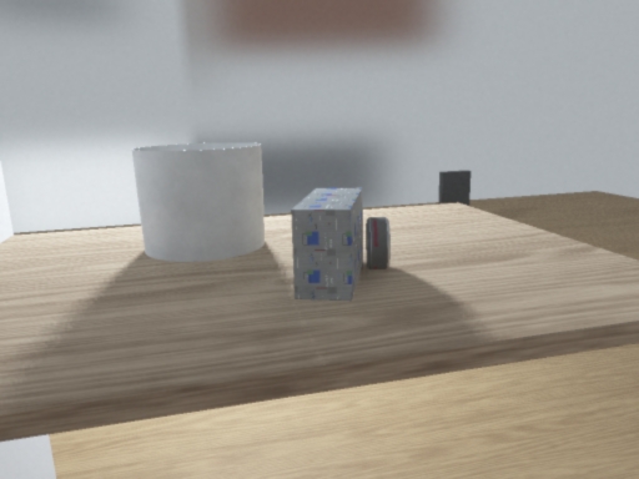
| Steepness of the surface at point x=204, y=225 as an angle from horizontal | 89° |
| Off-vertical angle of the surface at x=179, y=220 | 1° |
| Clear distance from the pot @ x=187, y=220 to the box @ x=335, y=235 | 138 millimetres |
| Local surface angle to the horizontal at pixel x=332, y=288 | 90° |
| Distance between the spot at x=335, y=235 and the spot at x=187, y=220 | 327 millimetres |
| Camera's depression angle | 14° |
